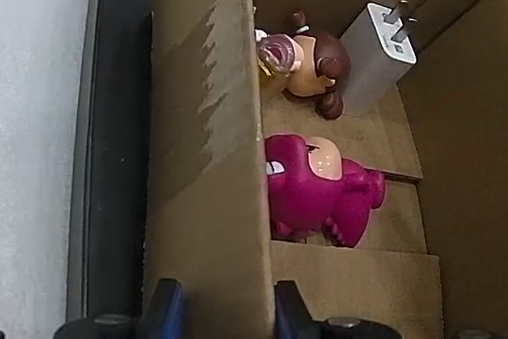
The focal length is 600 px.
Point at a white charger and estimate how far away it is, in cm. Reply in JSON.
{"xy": [379, 48], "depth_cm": 27.1}
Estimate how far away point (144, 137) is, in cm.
25.5
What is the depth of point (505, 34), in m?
0.265
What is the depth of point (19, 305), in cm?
20.3
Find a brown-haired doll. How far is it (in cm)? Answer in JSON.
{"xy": [325, 63], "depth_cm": 27.4}
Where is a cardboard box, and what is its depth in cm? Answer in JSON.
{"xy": [477, 237], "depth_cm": 25.6}
